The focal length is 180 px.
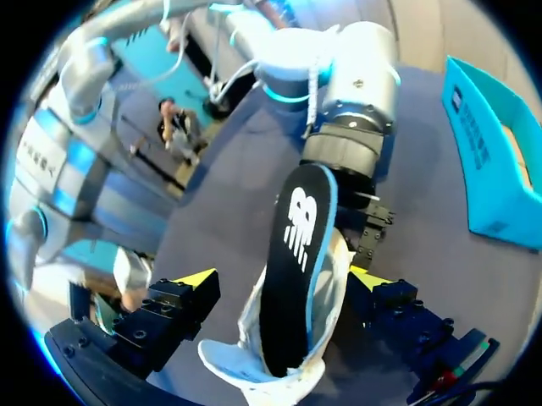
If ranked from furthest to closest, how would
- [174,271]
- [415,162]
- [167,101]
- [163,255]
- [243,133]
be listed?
[167,101], [243,133], [163,255], [174,271], [415,162]

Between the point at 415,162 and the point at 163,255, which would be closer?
the point at 415,162

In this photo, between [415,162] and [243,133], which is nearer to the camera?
[415,162]

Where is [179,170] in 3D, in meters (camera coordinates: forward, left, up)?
(1.992, 1.327, 0.484)

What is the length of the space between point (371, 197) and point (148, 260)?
65.27 inches

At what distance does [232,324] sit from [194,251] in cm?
17.4

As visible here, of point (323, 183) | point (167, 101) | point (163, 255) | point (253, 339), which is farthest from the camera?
point (167, 101)

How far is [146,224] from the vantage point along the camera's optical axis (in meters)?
0.574

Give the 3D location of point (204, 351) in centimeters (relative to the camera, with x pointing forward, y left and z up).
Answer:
(9.6, 6.2, -11.3)

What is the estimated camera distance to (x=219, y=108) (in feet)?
6.556

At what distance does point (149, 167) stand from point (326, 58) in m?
1.300

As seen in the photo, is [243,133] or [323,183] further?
[243,133]

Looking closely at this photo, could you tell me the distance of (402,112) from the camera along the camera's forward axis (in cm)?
29.1

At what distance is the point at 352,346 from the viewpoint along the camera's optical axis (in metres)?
0.172

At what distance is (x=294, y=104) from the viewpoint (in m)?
0.272

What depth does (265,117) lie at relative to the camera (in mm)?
443

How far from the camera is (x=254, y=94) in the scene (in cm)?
54.7

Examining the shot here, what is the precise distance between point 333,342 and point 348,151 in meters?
0.235

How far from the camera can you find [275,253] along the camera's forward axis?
15.5cm

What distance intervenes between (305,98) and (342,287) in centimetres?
27.9

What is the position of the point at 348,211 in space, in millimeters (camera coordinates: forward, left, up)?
(257, -99, -6)

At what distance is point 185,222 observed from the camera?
0.387 m

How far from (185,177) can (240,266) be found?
1.943m
